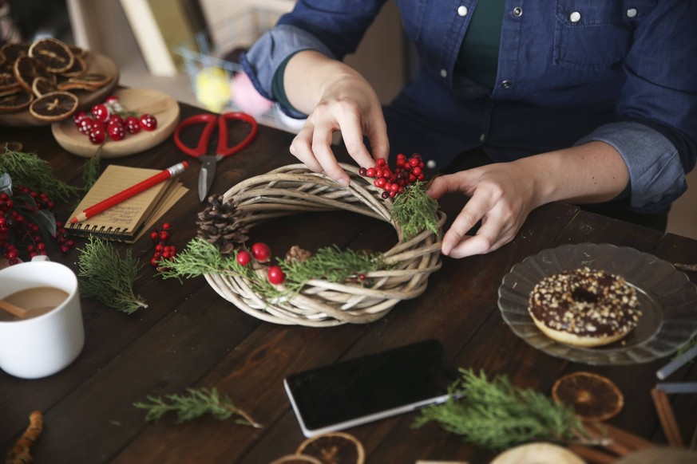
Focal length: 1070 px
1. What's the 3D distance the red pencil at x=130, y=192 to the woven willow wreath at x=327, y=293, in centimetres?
Measured in 3D, the distance from the red pencil at x=130, y=192 to the woven willow wreath at x=327, y=293 is 29.3 cm.
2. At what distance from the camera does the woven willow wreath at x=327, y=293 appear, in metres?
Measured from the camera, the woven willow wreath at x=327, y=293 is 0.939 m away.
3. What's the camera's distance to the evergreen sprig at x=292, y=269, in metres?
The evergreen sprig at x=292, y=269 lies at roughly 0.936 m from the camera.
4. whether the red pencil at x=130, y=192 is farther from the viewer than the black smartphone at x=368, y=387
yes
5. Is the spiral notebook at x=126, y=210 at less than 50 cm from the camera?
no
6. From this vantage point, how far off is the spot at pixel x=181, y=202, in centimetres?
The distance from the camera to the spot at pixel x=181, y=202 is 112.5 cm.
